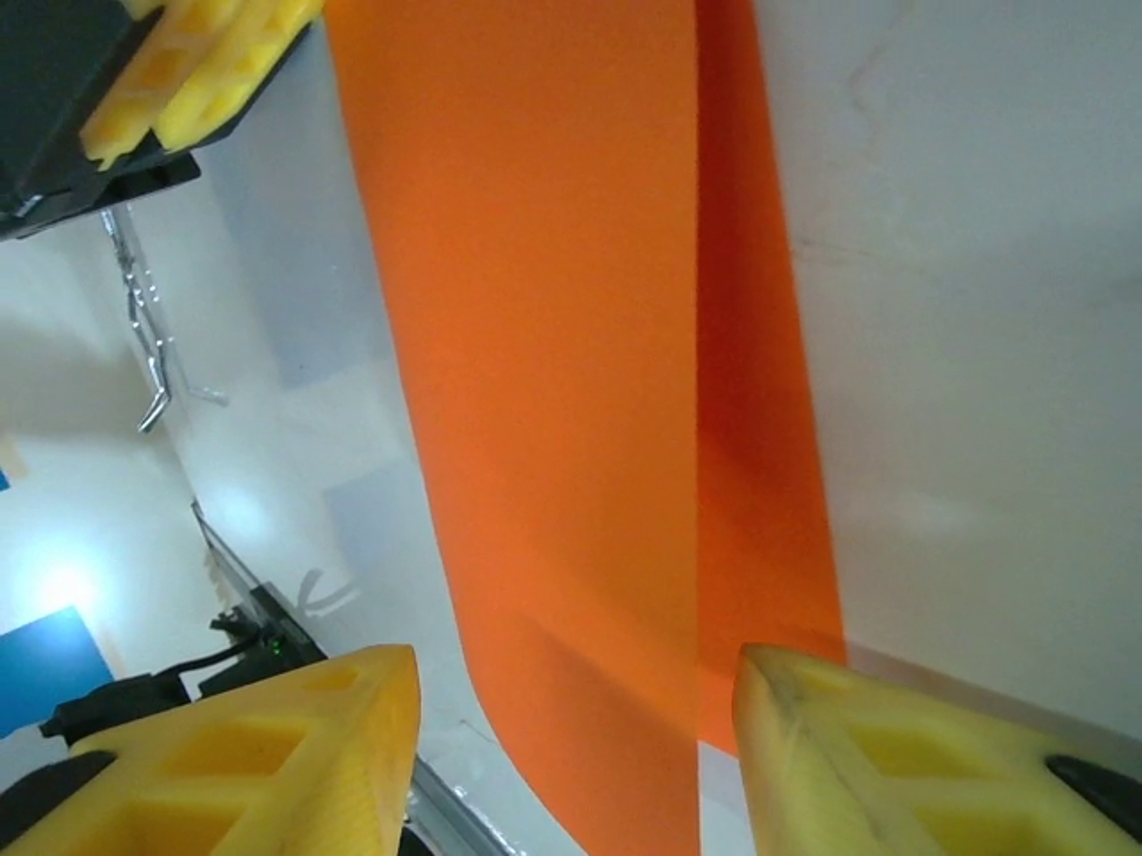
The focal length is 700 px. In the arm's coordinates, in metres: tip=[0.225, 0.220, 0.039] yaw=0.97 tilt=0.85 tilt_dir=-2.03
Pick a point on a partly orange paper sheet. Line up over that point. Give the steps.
Partly orange paper sheet: at (529, 141)
Spot straight below the gripper: (704, 585)
Gap right in the picture: about -0.042 m
Gap up in the picture: about 0.059 m
Picture right, in the arm's axes = (cos(yaw), sin(yaw)) = (cos(0.97), sin(0.97)) = (0.565, 0.825)
Picture up, in the arm's axes = (-sin(yaw), cos(yaw)) = (-0.825, 0.565)
Move = gap right * picture right + gap up * picture up = -0.042 * (0.565, 0.825) + 0.059 * (-0.825, 0.565) = (-0.072, -0.001) m
Goal = tip + move = (0.225, 0.220) + (-0.072, -0.001) = (0.153, 0.219) m
Length of the move = sqrt((-0.072)^2 + (-0.001)^2) = 0.072 m
Lined up already (within 0.02 m)? 0.072 >= 0.02, so no
